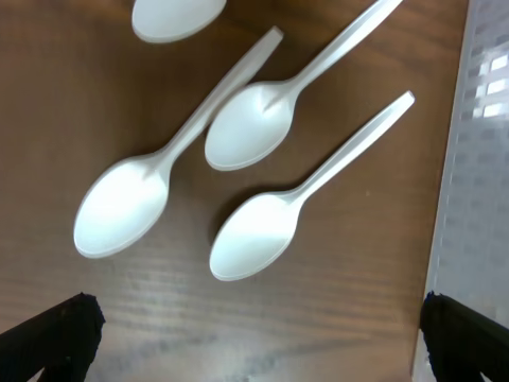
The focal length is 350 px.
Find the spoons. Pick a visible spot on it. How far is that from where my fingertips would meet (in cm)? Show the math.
Where the fingertips would meet: pixel (254, 313), depth ≈ 9.5 cm
Spoons: pixel (253, 233), depth ≈ 20.3 cm
Ahead = object depth - fingertip depth = 20.3 - 9.5 = 10.8 cm
Right of the fingertips ≈ -0.1 cm
Down from the fingertips ≈ -0.9 cm
Total distance = √(ahead² + right² + down²) = √(10.8² + (-0.1)² + (-0.9)²) = 10.8 cm
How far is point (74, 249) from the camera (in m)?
0.20
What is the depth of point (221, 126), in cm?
19.1
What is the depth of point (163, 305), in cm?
20.8
